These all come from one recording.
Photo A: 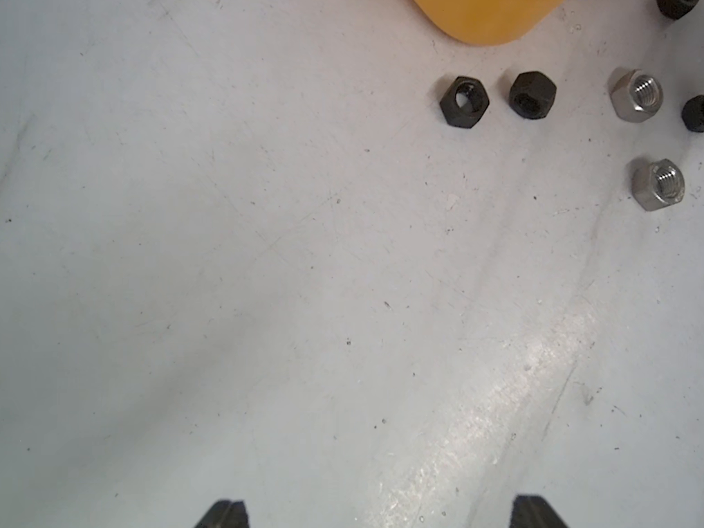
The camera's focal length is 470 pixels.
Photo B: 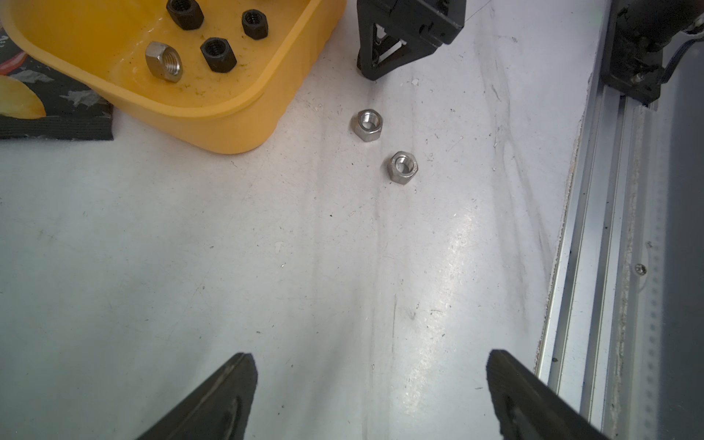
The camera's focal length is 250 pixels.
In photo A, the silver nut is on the right.
